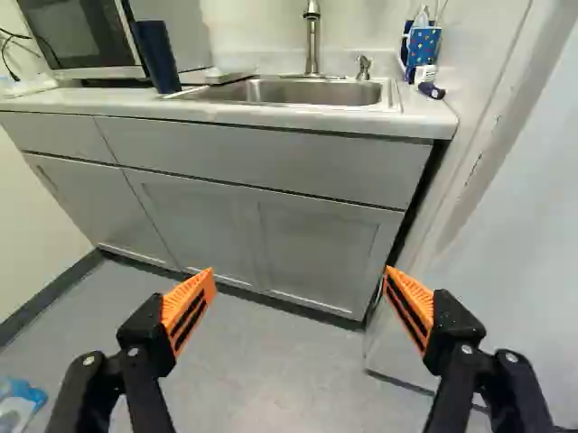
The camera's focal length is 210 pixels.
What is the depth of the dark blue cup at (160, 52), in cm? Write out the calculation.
Actual size ≈ 8.4 cm
Opposite edges: (141, 58), (172, 50)
Apparent size = √((172 - 141)² + (58 - 50)²) = 32 px
Distance = focal length × actual size / apparent size = 210 × 8.4 / 32 = 55.1 cm
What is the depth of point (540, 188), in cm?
27.6
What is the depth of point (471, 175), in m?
0.310
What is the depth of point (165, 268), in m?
1.042
